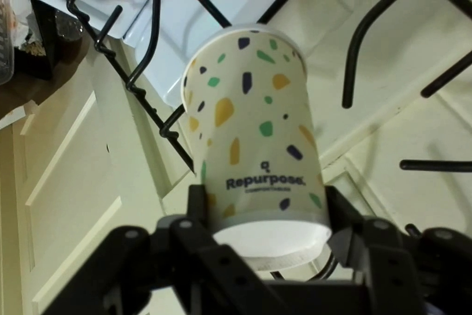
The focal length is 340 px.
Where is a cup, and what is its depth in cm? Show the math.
Location: (243, 87)
Edges: (234, 26), (272, 270)
Size in the image = √((272 - 234)² + (270 - 26)²) = 247 px
Physical size ≈ 12.7 cm
Depth = focal length · physical size / size in the image = 340 · 12.7 / 247 = 17.5 cm
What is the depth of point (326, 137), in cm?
31.2
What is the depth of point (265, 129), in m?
0.153
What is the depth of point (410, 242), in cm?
12.1
